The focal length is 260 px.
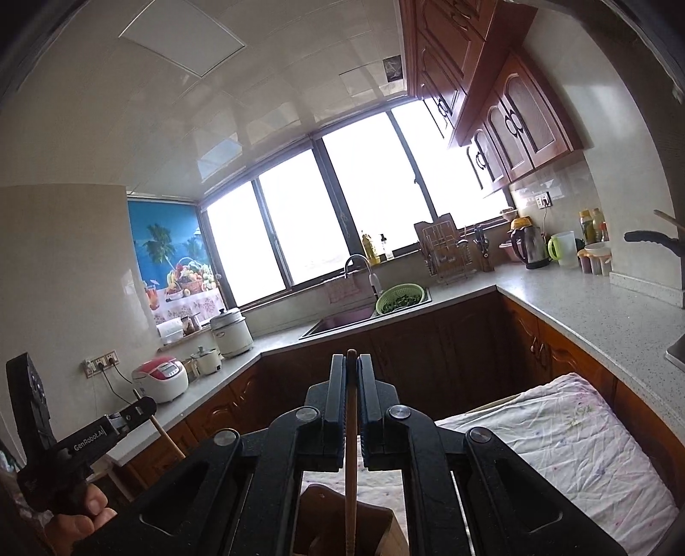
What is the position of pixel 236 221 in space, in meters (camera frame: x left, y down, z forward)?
(1.075, -0.697, 2.316)

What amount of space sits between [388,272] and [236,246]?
4.857ft

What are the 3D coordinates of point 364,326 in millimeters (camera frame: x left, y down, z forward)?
(-86, 176, 1384)

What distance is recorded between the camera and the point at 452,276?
159.3 cm

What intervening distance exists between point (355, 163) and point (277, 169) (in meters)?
0.726

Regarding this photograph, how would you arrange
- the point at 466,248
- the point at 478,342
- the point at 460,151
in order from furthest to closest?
the point at 460,151, the point at 466,248, the point at 478,342

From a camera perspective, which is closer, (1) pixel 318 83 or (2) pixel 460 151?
(1) pixel 318 83

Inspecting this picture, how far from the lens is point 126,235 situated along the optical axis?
131.5cm

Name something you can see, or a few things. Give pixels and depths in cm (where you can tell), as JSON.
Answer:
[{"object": "dark wooden holder", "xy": [325, 513], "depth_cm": 22.1}, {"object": "darker wooden stick utensil", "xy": [351, 470]}]

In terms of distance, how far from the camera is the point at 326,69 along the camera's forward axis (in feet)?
3.753

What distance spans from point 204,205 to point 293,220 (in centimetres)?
103.9

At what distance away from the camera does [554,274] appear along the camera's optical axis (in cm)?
92.6

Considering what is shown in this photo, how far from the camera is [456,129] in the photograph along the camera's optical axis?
1.273 meters

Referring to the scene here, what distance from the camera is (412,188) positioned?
190.1 cm

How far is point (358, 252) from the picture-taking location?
2078 mm

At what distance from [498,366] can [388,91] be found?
2064mm

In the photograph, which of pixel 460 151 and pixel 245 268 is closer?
pixel 460 151

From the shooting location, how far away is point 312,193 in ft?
6.918
